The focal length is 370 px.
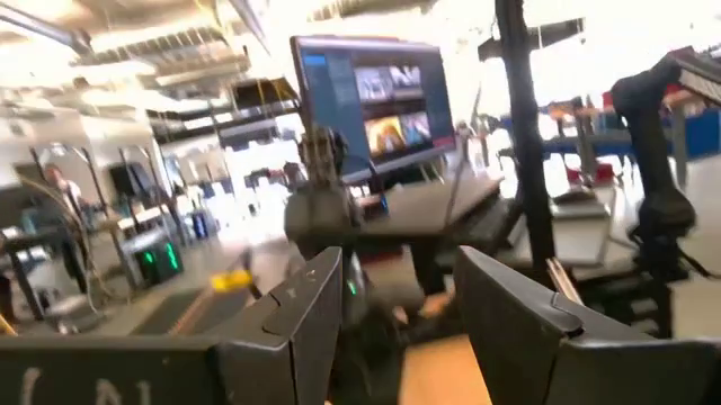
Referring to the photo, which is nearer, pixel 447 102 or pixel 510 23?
pixel 510 23

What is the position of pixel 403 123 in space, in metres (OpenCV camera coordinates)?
(0.138, -0.283, 1.245)

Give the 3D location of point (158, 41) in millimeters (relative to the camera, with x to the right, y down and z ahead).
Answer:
(-2496, -2014, 4400)

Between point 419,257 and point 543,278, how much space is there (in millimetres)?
315

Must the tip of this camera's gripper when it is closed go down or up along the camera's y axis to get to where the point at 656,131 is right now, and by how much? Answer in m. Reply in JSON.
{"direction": "up", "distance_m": 0.160}

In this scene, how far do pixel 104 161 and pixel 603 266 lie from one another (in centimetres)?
587.3

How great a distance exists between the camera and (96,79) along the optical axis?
476.7 cm

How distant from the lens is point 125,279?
446.8 centimetres

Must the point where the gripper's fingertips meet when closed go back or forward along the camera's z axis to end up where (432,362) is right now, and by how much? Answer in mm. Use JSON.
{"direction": "forward", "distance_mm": 509}

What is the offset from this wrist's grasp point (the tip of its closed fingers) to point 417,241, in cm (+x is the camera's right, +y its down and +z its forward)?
(12.6, 6.9, 81.1)

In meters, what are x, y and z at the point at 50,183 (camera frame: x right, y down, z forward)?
(-3.332, -0.238, 3.840)

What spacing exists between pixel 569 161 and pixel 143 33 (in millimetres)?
5458

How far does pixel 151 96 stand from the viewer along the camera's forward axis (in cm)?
517.1

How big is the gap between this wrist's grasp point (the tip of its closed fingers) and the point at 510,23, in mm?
635

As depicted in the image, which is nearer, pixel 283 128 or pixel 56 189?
pixel 56 189

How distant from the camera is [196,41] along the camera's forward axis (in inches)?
178.22

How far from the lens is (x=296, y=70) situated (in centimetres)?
91.0

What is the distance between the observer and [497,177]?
1377 mm

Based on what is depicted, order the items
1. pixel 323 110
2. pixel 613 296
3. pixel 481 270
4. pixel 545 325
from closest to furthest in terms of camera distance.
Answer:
1. pixel 545 325
2. pixel 481 270
3. pixel 613 296
4. pixel 323 110

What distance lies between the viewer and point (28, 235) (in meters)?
3.575

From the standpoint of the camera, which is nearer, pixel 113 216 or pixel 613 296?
pixel 613 296

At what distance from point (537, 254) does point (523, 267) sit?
0.100 meters

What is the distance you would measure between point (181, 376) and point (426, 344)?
69.3 cm

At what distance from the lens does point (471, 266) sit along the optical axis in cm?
9.1

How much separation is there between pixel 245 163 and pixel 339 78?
4940 millimetres

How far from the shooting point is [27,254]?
3.638 meters

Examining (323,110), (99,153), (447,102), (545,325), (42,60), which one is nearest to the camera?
(545,325)
